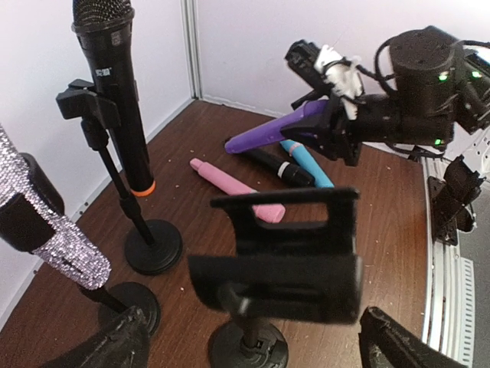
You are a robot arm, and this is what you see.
A graduated filter darkens the photo progressively toward its bottom edge. Which of the glitter-covered microphone located at (34, 226) or the black tapered microphone located at (102, 22) gets darkened more? the glitter-covered microphone
Which half, top or bottom, does the stand located at (154, 243) occupy after the frame is given a three-quarter turn anticlockwise? top
From the camera's view, which way should the gripper move to get away from the black tapered microphone located at (102, 22): right or left? right
If you cut the photo in half but wanted to keep the stand located at (154, 243), which half would you throw away, left or right? right
